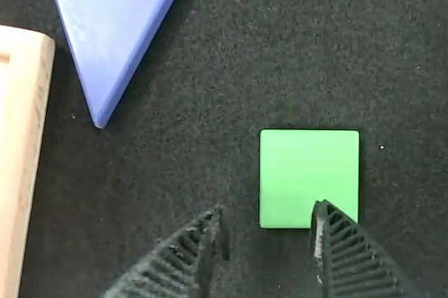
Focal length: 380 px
The green square is approximately 3.5 centimetres in width.
